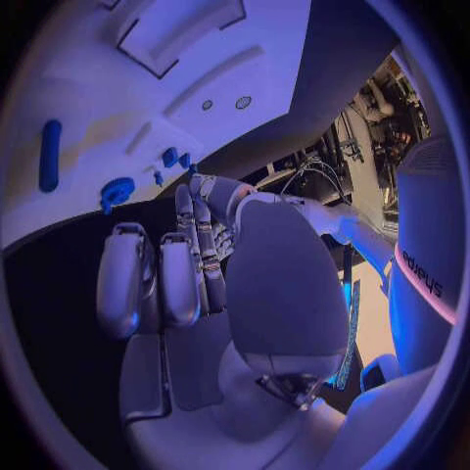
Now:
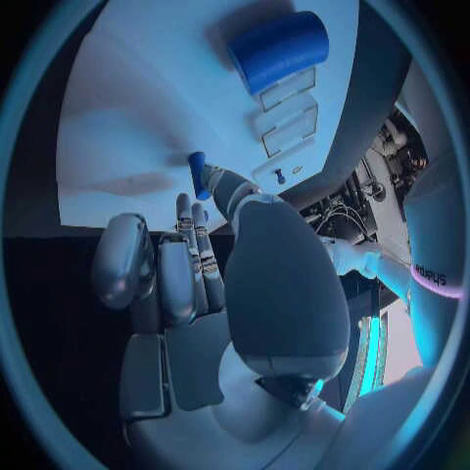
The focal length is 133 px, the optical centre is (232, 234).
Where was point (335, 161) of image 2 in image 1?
[308, 101]
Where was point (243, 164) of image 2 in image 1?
[141, 103]
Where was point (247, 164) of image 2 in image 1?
[148, 102]
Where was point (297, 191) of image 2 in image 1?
[258, 138]
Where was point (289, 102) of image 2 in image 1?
out of view
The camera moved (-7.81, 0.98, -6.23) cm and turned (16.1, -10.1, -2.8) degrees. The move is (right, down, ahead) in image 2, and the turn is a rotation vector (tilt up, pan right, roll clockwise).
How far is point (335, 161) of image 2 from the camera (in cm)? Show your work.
In image 1: (308, 101)
Lens distortion: too large to triangulate
Estimated depth ≈ 26.5 cm
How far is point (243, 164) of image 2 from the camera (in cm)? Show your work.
In image 1: (141, 103)
Lens distortion: too large to triangulate
Estimated depth ≈ 18.2 cm
